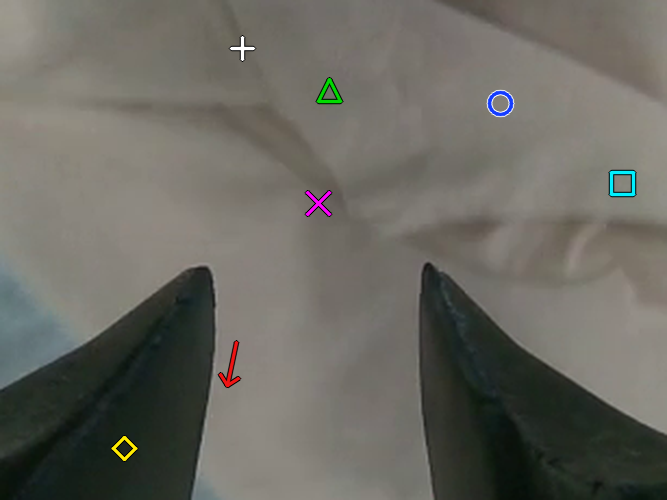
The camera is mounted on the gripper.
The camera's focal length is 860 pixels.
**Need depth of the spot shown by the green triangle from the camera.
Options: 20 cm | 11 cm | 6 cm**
20 cm

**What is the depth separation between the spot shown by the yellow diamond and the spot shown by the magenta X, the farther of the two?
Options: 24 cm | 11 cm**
11 cm

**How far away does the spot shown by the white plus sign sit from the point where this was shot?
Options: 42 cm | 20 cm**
20 cm

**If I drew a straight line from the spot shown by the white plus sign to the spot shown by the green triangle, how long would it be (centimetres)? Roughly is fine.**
2 cm

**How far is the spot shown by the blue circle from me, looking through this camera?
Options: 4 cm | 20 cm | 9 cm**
20 cm

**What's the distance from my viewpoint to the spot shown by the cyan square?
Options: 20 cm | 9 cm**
20 cm

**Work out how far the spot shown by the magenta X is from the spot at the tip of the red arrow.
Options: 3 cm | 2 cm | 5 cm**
5 cm

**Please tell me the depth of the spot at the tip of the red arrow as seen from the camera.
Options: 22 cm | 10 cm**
22 cm

